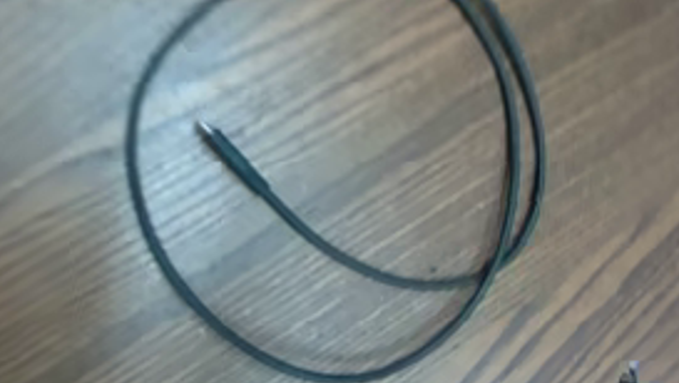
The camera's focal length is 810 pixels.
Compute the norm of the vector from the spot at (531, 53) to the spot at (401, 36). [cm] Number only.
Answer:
6.2
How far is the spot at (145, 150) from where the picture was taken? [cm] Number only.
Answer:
32.8
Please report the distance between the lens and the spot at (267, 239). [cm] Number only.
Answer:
34.2
